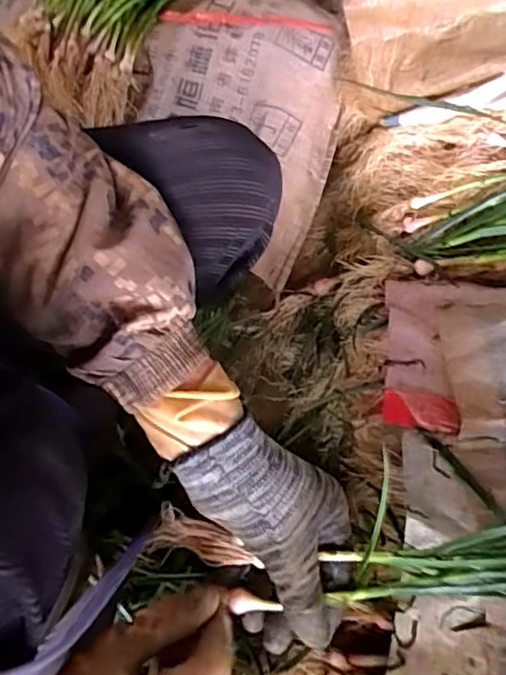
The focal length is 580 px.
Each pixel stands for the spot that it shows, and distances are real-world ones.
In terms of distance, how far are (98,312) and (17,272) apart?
0.163 ft

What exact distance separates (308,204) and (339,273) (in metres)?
0.09

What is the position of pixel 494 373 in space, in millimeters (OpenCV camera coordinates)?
(211, 26, 517)

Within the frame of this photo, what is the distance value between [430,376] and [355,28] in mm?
392

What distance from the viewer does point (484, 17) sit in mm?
569

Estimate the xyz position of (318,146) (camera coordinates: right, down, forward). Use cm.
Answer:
(8.1, -23.8, 67.4)

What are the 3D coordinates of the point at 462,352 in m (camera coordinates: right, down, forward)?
(0.190, 0.007, 0.531)

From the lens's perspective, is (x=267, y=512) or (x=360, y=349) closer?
(x=267, y=512)

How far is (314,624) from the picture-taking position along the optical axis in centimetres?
36.6

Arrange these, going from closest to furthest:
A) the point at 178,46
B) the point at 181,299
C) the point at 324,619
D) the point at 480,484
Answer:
the point at 181,299 → the point at 324,619 → the point at 480,484 → the point at 178,46

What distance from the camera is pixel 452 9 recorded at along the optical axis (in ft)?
1.87

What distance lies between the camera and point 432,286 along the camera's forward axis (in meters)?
0.61

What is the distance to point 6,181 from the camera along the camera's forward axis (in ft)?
0.99

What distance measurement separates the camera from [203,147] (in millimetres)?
361

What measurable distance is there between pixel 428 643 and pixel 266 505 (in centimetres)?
21.3

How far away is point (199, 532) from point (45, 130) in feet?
0.87

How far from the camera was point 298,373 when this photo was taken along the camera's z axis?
0.70 metres

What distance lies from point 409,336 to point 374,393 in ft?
0.23

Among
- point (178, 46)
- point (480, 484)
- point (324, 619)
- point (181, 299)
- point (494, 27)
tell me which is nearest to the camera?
point (181, 299)

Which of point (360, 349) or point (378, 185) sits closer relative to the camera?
point (360, 349)

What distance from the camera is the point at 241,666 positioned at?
52.0 centimetres

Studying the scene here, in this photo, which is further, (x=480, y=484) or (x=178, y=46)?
(x=178, y=46)

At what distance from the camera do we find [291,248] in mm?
656
